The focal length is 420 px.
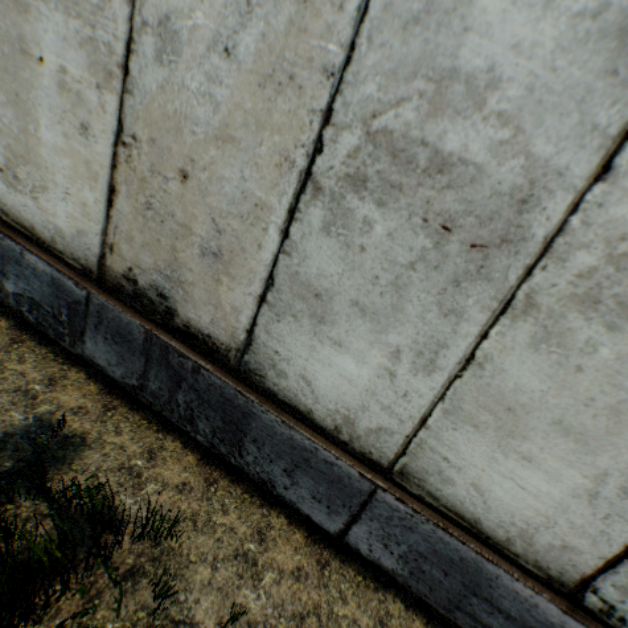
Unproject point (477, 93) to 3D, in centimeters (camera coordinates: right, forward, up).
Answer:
(69, 182, 91)

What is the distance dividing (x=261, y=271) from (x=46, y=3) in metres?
1.92

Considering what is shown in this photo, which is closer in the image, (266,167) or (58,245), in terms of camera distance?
(266,167)

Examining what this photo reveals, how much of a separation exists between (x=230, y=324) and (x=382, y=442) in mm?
1206

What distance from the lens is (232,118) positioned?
235cm

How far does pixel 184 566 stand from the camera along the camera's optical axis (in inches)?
98.3

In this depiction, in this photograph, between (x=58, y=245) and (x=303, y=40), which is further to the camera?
(x=58, y=245)

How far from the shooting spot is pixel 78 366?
3585 millimetres

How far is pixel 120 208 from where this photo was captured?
9.39 ft

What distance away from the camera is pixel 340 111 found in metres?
2.09

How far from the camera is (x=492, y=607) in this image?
242cm

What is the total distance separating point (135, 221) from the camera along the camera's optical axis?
112 inches

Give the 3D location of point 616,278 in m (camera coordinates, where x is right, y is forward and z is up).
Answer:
(1.29, 1.75, 0.15)

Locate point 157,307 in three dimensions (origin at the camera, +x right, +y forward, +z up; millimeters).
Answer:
(-1058, 2976, 30)

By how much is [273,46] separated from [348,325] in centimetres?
140

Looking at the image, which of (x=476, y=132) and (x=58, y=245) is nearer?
(x=476, y=132)

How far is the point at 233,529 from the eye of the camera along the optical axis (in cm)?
281

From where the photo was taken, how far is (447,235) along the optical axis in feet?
6.61

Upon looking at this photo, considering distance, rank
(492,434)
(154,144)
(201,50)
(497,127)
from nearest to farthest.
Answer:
1. (497,127)
2. (492,434)
3. (201,50)
4. (154,144)

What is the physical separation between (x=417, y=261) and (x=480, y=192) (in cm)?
42

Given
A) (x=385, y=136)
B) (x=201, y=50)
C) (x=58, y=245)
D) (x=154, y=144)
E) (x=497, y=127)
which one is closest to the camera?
(x=497, y=127)

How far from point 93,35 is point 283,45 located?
121cm

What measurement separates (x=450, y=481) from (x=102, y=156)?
2.90m
